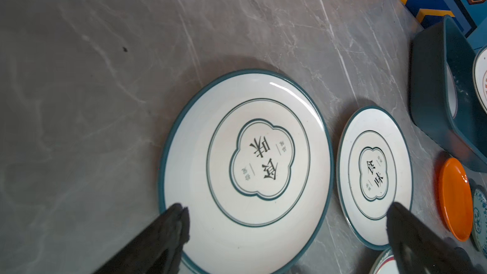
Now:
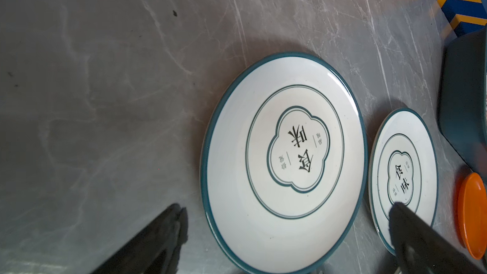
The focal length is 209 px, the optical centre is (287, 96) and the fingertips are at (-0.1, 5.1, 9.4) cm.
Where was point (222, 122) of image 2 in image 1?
[179, 144]
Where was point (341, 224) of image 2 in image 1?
[311, 225]
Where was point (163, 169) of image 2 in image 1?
[123, 196]
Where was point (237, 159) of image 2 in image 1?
[196, 178]
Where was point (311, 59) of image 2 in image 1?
[267, 74]
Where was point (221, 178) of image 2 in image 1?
[181, 198]
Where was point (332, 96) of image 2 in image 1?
[293, 105]
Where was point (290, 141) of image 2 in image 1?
[253, 152]
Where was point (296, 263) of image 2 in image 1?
[266, 268]
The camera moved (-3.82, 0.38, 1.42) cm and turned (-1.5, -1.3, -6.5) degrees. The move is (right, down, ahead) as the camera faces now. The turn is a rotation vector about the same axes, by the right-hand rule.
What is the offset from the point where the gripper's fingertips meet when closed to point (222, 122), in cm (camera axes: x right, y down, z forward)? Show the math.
In image 1: (179, 144)
Lens distortion: small
With the camera's turn undone = (179, 144) rotated by (1.5, 1.3, 6.5) degrees = (181, 126)
Parallax in x = 181 - 222 = -41 px
Pixels from centre = 181 - 287 = -106 px
Depth = (focal length · move right - pixels from centre · move ahead) / parallax = (209 · (-3.82) - (-106) · 1.42) / (-41) = (-798.38 - (-150.52)) / (-41) = -647.86 / (-41) = 15.8 cm
Right of the camera = (x - centre x) · depth / focal length = (222 - 287) · 15.8 / 209 = -4.9 cm
Down from the camera = (y - centre y) · depth / focal length = (122 - 96) · 15.8 / 209 = 2.0 cm
From the fingertips = (right, down, depth) - fingertips = (-4.9, 2.0, 15.8) - (-0.1, 5.1, 9.4) = (-4.8, -3.1, 6.4) cm
Between the fingers? no
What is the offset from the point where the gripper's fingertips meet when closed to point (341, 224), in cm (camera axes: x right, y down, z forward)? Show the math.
In image 1: (311, 225)
Lens distortion: small
With the camera's turn undone = (311, 225) rotated by (1.5, 1.3, 6.5) degrees = (301, 220)
Parallax in x = 301 - 341 = -40 px
Pixels from centre = 301 - 287 = 14 px
Depth = (focal length · move right - pixels from centre · move ahead) / parallax = (209 · (-3.82) - 14 · 1.42) / (-40) = (-798.38 - 19.88) / (-40) = -818.26 / (-40) = 20.5 cm
Right of the camera ≈ 5.3 cm
Down from the camera ≈ 11.8 cm
From the fingertips = (right, down, depth) - fingertips = (5.3, 11.8, 20.5) - (-0.1, 5.1, 9.4) = (5.4, 6.7, 11.1) cm
Between the fingers? no
